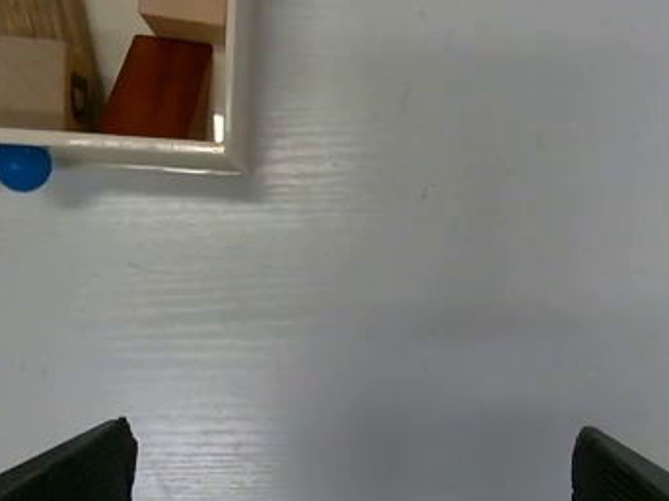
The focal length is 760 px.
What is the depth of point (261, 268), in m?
0.303
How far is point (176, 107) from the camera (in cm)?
26.7
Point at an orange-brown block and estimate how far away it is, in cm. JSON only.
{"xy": [162, 84], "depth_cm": 26.8}
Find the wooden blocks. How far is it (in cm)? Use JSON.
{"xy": [14, 78], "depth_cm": 24.4}
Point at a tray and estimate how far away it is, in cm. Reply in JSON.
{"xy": [12, 140], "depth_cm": 22.8}
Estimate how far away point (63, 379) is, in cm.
30.2
